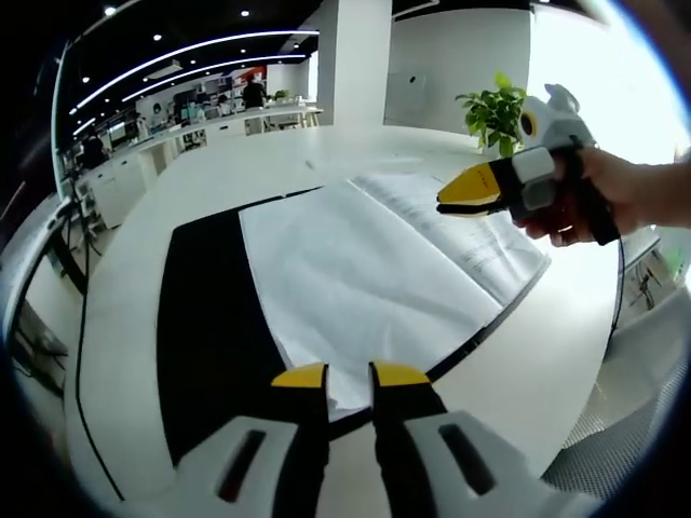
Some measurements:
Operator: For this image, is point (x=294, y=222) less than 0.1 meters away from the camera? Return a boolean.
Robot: False
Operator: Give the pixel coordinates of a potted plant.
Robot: (x=496, y=111)
